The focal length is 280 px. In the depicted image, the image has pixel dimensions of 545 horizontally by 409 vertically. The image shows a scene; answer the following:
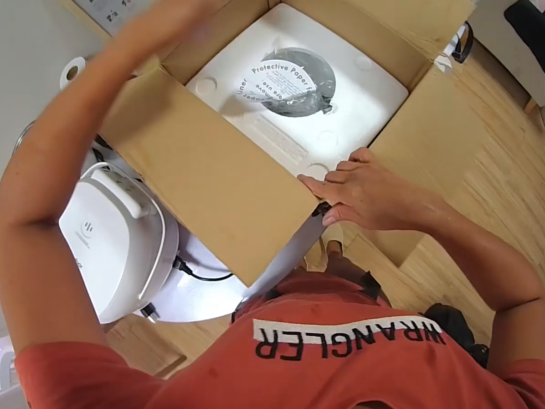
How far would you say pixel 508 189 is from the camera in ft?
3.930

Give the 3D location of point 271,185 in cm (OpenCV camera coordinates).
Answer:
(-0.1, -2.1, 31.3)

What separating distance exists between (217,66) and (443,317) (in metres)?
1.295

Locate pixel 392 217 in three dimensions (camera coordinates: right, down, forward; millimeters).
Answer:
(117, 12, 254)

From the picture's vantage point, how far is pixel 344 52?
422 mm

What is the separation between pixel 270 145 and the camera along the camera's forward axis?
427mm

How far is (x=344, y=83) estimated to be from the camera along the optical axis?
42.5 centimetres

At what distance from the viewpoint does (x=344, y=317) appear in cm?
24.9

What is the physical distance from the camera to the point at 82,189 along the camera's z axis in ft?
1.258

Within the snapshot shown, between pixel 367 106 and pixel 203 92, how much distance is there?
0.274 metres

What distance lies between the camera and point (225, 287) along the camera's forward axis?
57.1 centimetres

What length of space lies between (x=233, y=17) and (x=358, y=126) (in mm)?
284

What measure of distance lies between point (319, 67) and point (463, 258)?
1.384 feet

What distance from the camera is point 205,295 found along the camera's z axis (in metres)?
0.572

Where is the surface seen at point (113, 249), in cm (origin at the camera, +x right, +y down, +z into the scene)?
(-24.6, 6.8, 37.9)

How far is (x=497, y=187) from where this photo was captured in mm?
1199

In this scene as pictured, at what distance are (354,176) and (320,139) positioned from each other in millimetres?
154

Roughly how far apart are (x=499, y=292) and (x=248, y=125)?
16.62 inches
